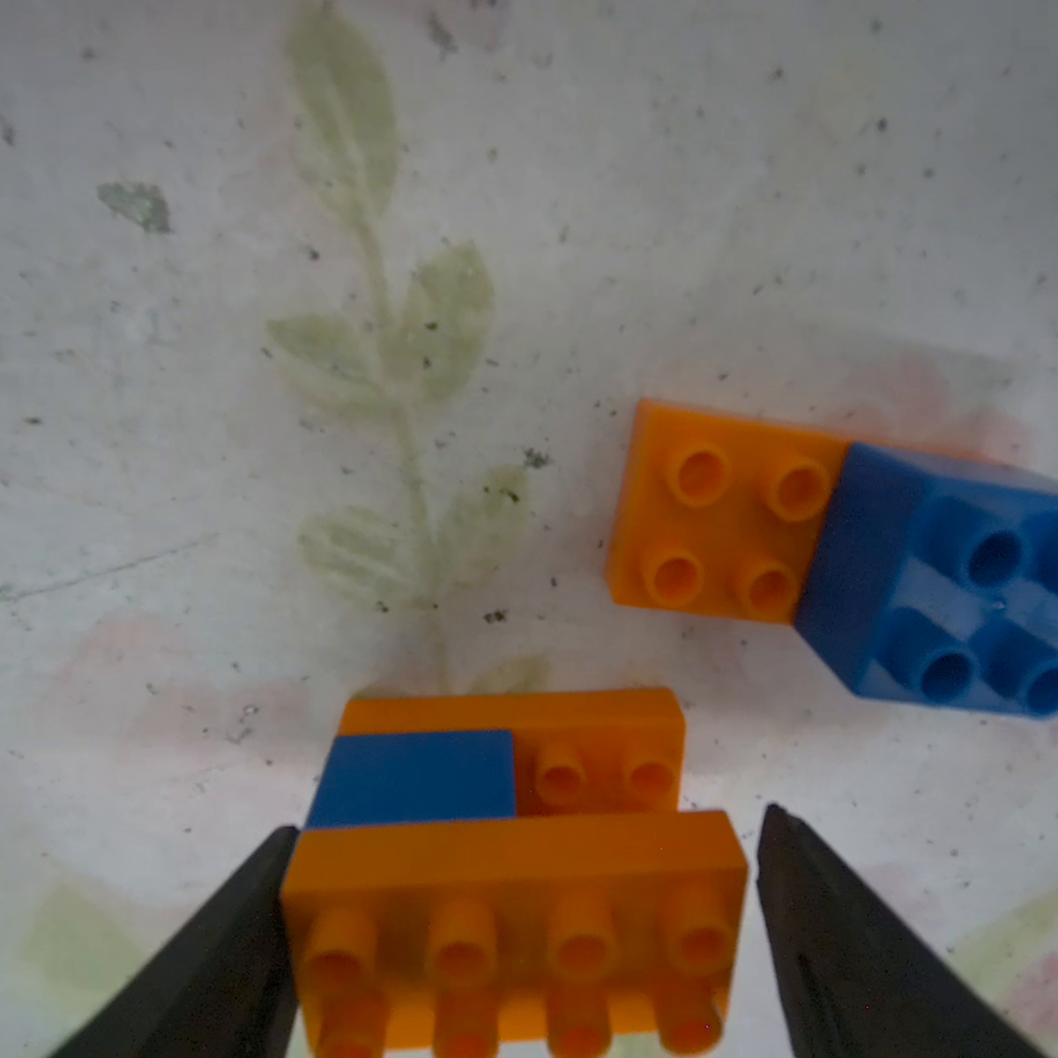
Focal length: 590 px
1. If a robot used the blue brick at column 431, row 777's position as its estimate of where the orange brick at column 726, row 482 is, which way would that estimate be off in the image, right or left?
left
2. Tap the orange brick at column 726, row 482 on its side nearest the blue brick at column 431, row 777. Does it scoot right or left as the camera sees it?
right
